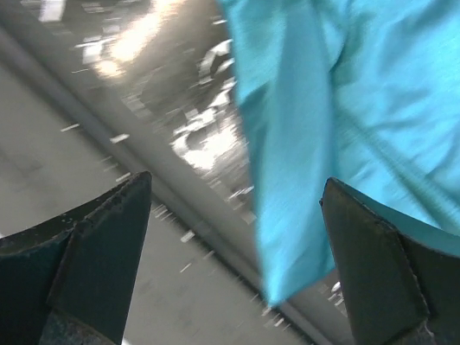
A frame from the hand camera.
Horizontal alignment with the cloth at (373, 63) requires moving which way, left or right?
Right.
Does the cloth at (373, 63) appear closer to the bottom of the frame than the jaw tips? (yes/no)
No.
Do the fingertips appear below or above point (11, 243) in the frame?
Above.
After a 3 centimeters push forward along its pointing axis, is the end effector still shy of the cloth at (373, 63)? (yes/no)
Yes.
